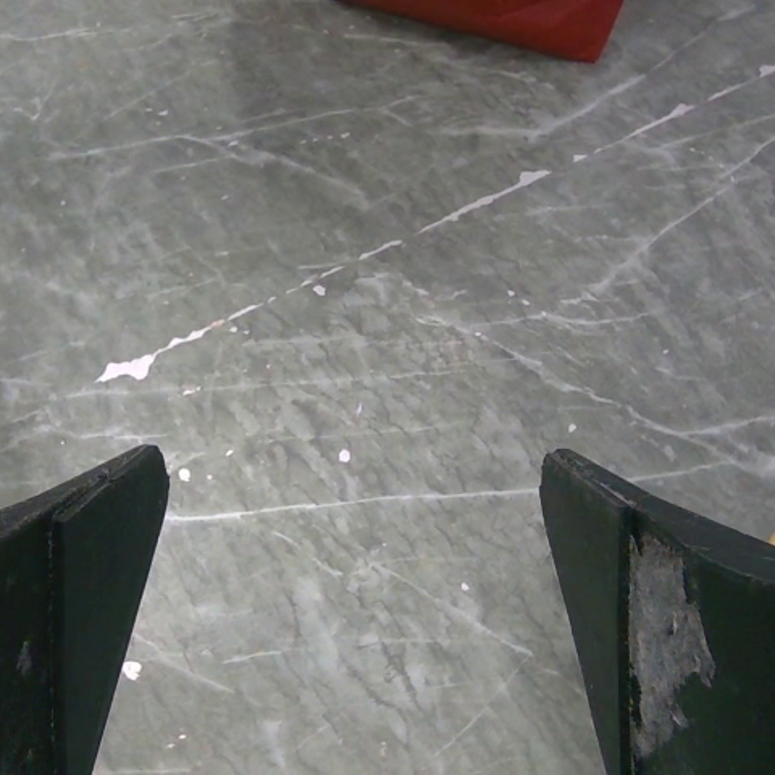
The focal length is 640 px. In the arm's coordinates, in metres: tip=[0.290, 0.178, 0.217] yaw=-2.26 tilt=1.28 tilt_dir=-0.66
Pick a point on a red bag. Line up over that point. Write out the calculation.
Red bag: pixel (561, 28)
Going straight down, the gripper lands at: (405, 562)
Gap right in the picture ≈ 0.116 m
Gap up in the picture ≈ 0.357 m
Picture right, in the arm's axes = (cos(yaw), sin(yaw)) = (cos(-2.26), sin(-2.26)) = (-0.636, -0.772)
Picture up, in the arm's axes = (-sin(yaw), cos(yaw)) = (0.772, -0.636)
Move = gap right * picture right + gap up * picture up = 0.116 * (-0.636, -0.772) + 0.357 * (0.772, -0.636) = (0.202, -0.317) m
Goal = tip + move = (0.290, 0.178) + (0.202, -0.317) = (0.492, -0.139) m
Distance to move = sqrt(0.202^2 + (-0.317)^2) = 0.376 m
Already lined up (within 0.02 m)? 0.376 >= 0.02, so no
